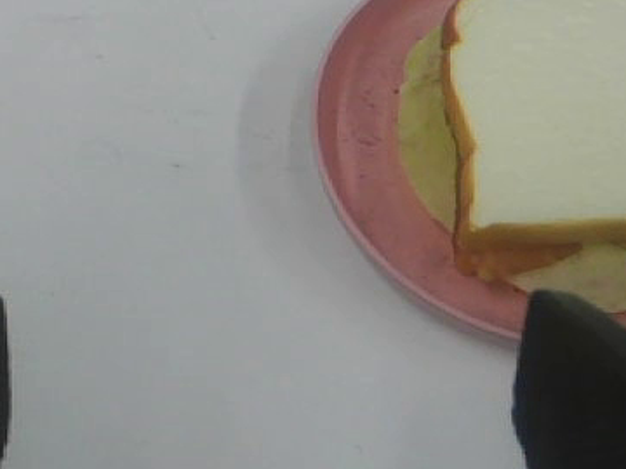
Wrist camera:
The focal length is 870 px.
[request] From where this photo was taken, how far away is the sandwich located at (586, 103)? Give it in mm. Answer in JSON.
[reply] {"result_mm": 354}
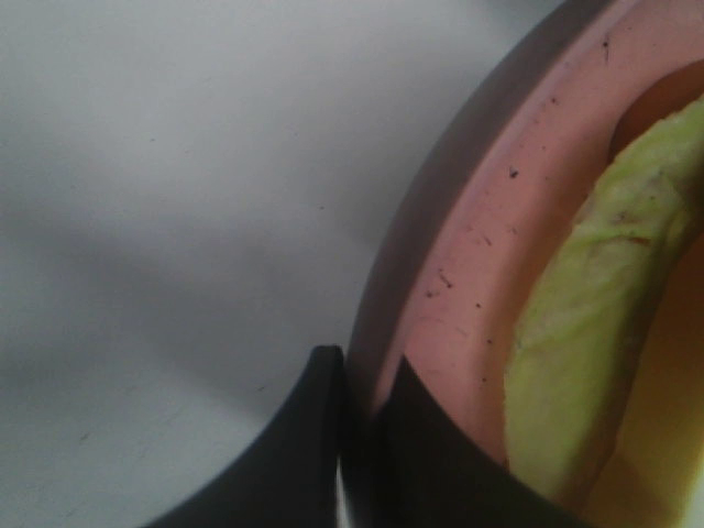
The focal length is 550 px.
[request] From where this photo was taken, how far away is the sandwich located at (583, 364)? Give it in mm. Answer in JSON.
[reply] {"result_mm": 124}
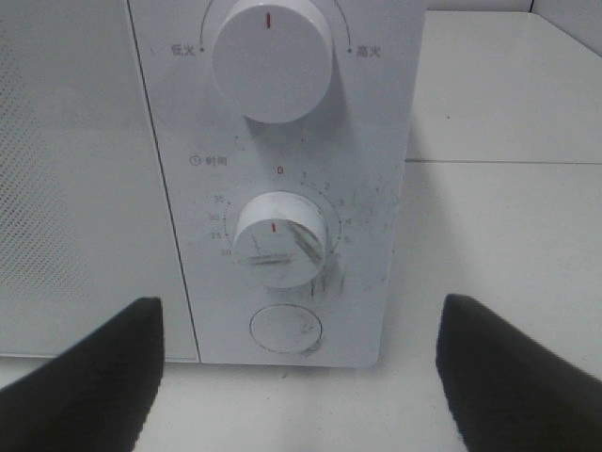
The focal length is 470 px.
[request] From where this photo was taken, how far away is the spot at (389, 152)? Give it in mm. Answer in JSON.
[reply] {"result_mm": 174}
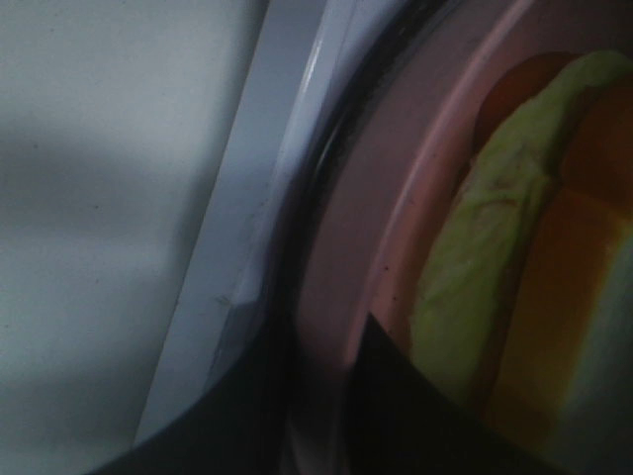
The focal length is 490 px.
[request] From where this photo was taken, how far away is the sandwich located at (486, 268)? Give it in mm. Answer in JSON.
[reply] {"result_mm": 140}
